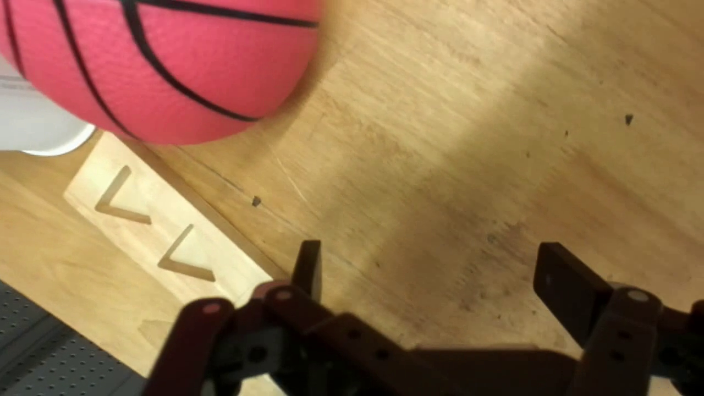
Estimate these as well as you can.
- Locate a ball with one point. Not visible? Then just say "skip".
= (x=160, y=63)
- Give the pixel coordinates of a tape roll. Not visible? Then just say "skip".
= skip
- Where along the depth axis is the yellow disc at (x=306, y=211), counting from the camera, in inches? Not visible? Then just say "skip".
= skip
